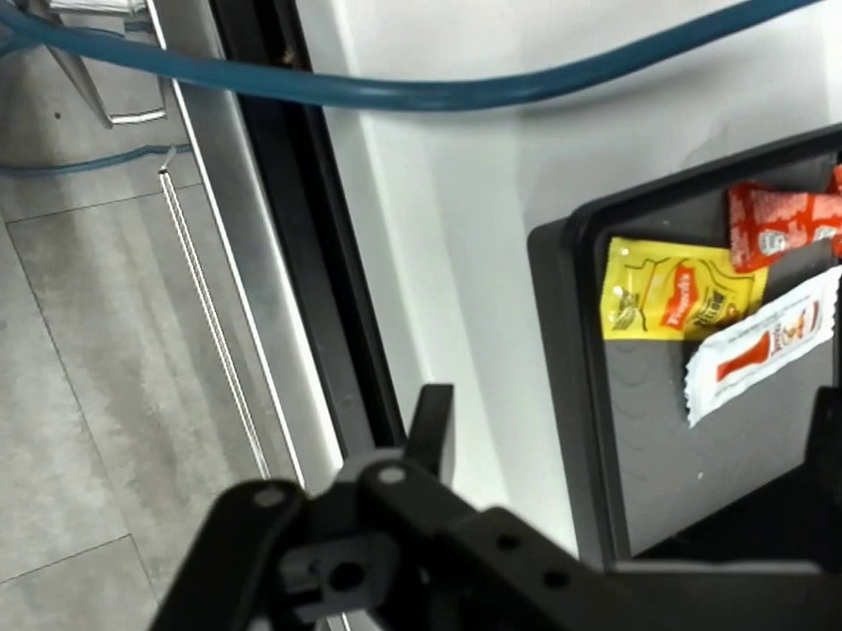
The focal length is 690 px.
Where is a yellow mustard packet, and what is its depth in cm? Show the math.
Location: (678, 295)
Endpoints: (678, 339), (688, 245)
Apparent span = √((688 − 678)² + (339 − 245)²) = 95 px
Physical span ≈ 3.5 cm
Distance = focal length × physical span ÷ apparent span = 690 × 3.5 ÷ 95 = 25.4 cm
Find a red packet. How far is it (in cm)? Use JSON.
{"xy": [783, 220], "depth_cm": 25.5}
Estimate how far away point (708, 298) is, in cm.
25.7
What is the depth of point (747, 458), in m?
0.301
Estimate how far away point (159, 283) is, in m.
1.003
